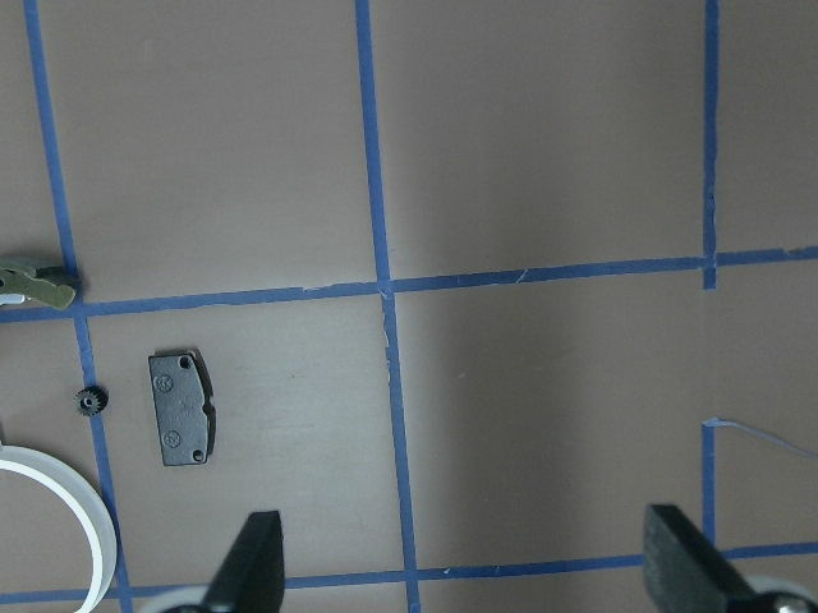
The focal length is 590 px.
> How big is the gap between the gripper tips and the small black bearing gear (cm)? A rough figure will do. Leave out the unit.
40
